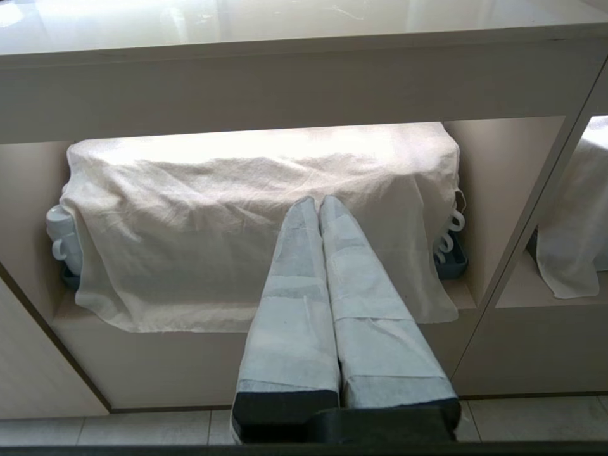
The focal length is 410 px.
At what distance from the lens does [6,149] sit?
66.1 cm

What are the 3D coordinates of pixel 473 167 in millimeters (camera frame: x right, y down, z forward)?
(311, -112, 777)

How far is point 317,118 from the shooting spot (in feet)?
1.629

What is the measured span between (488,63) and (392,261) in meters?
0.384

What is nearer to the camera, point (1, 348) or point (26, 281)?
point (26, 281)

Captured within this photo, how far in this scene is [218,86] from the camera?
45.9cm

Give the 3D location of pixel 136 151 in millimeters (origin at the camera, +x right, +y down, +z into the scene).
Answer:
(-326, -150, 790)

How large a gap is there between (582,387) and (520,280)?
432 mm

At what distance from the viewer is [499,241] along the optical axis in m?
0.702

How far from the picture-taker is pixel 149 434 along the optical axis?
100.3cm

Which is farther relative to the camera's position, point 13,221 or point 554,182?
point 13,221

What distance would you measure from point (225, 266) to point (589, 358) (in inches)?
32.75

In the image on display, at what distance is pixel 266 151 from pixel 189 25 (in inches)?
13.45

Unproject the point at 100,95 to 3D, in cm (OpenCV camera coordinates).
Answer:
(-23.0, -15.0, 45.7)

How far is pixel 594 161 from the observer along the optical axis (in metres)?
0.750

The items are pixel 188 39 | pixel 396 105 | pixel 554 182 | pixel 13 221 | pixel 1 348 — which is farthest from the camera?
pixel 1 348

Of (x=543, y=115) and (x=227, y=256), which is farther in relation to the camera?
(x=227, y=256)

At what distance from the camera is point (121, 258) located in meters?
0.759

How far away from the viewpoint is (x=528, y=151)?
60.3 cm

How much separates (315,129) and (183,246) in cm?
34.3

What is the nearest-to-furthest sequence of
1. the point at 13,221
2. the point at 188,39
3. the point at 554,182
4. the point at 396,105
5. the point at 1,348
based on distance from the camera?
the point at 188,39
the point at 396,105
the point at 554,182
the point at 13,221
the point at 1,348

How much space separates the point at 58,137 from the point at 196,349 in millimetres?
509

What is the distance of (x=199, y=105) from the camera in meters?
0.474
